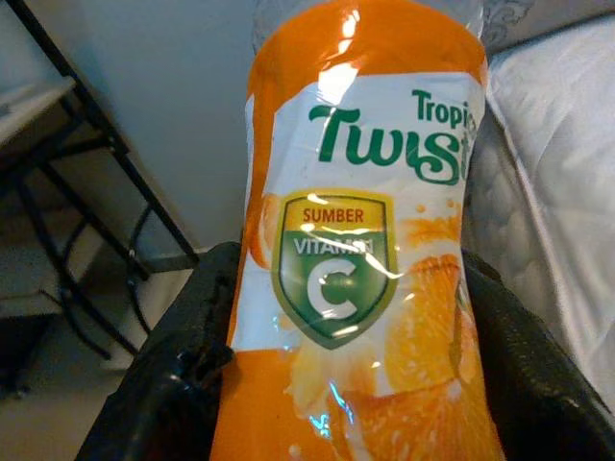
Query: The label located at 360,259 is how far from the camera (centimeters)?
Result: Depth: 6 cm.
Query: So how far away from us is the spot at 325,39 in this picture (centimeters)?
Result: Its depth is about 7 cm.
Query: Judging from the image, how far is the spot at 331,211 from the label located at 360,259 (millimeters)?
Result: Roughly 9 mm in a straight line.
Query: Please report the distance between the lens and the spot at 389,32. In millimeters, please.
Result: Somewhere near 70 mm.
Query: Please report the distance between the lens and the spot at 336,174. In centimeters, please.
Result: I'd estimate 7 cm.
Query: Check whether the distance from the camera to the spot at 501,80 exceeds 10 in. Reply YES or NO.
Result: YES
